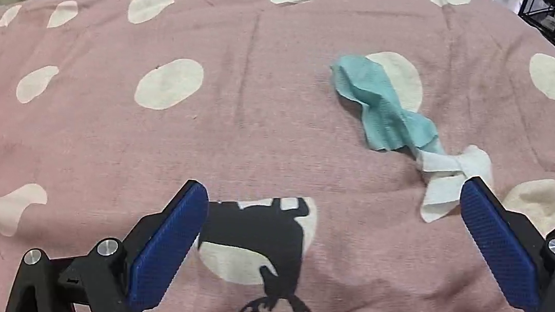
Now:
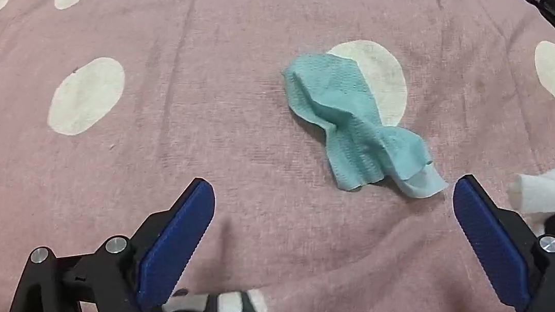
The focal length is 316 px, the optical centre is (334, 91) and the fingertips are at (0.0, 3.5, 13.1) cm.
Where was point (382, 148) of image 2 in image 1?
[401, 122]
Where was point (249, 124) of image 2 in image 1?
[304, 102]
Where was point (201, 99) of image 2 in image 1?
[267, 86]
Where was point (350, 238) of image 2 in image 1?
[376, 180]
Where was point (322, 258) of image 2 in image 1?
[355, 190]
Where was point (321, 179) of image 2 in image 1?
[356, 141]
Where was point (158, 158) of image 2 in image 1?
[235, 123]
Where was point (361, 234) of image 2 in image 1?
[385, 180]
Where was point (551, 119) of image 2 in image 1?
[544, 113]
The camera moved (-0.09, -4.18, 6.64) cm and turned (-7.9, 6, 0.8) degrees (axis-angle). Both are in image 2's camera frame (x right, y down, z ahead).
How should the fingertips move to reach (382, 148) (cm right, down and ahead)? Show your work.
Match in image 1: (401, 122)
Lens distortion: small
Without the rotation = (401, 122) rotated by (7.9, -6, -0.8) degrees = (367, 77)
Disparity in y = 77 - 148 = -71 px
Pixels from centre = 77 - 91 = -14 px
Depth = (focal length * move down - pixels from centre * move ahead) / disparity = (316 * (-4.18) - (-14) * 6.64) / (-71) = (-1320.88 - (-92.96)) / (-71) = -1227.92 / (-71) = 17.3 cm
Right of the camera = (x - centre x) * depth / focal length = (382 - 334) * 17.3 / 316 = 2.6 cm
Down from the camera = (y - centre y) * depth / focal length = (148 - 91) * 17.3 / 316 = 3.1 cm
Offset = (right, down, depth) - fingertips = (2.6, 3.1, 17.3) - (0.0, 3.5, 13.1) = (2.6, -0.4, 4.2) cm
Between the fingers? no
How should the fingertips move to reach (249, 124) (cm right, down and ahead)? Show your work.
Match in image 1: (304, 102)
Lens distortion: small
Without the rotation = (304, 102) rotated by (7.9, -6, -0.8) degrees = (270, 59)
Disparity in y = 59 - 124 = -65 px
Pixels from centre = 59 - 91 = -32 px
Depth = (focal length * move down - pixels from centre * move ahead) / disparity = (316 * (-4.18) - (-32) * 6.64) / (-65) = (-1320.88 - (-212.48)) / (-65) = -1108.4 / (-65) = 17.1 cm
Right of the camera: about -4.8 cm
Down from the camera: about 1.8 cm
Offset = (right, down, depth) - fingertips = (-4.8, 1.8, 17.1) - (0.0, 3.5, 13.1) = (-4.8, -1.7, 4.0) cm
Between the fingers? no
